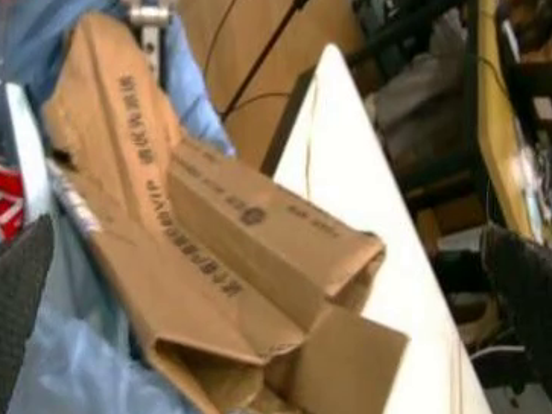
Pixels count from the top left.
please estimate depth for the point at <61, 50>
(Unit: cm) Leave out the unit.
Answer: 29.6
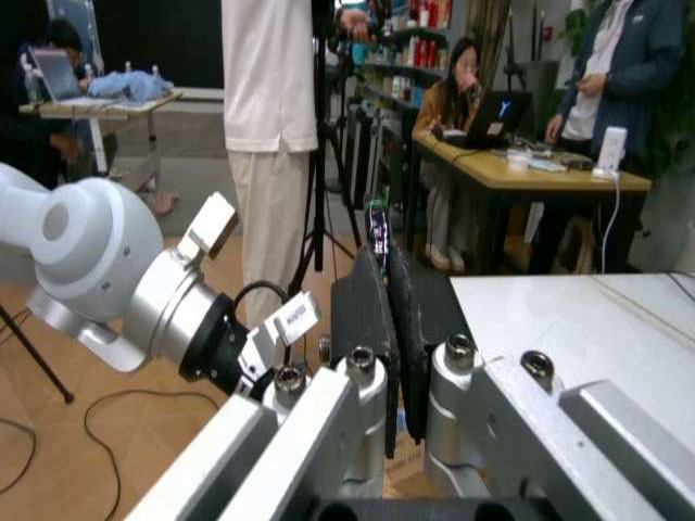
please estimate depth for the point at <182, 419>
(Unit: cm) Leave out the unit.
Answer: 146.3
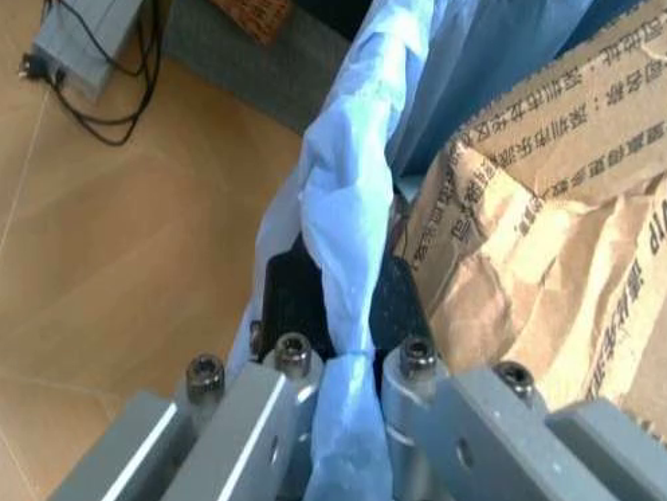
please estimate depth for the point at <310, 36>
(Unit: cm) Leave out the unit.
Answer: 114.2
